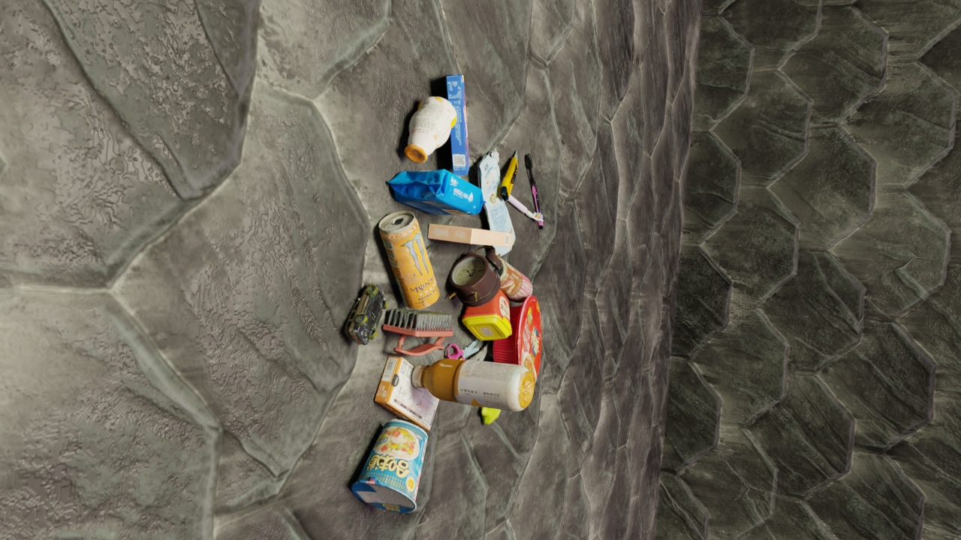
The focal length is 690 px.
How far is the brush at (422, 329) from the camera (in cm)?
108.3
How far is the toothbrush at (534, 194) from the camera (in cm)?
149.8
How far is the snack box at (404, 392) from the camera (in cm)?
109.7
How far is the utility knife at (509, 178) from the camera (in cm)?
133.5
